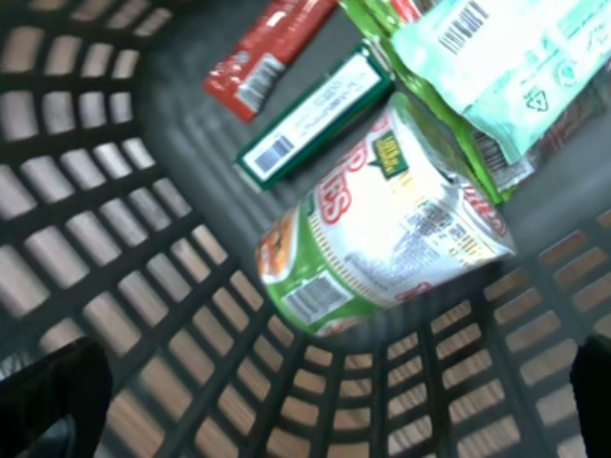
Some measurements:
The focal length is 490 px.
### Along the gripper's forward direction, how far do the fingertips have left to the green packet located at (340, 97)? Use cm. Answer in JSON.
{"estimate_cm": 17.3}

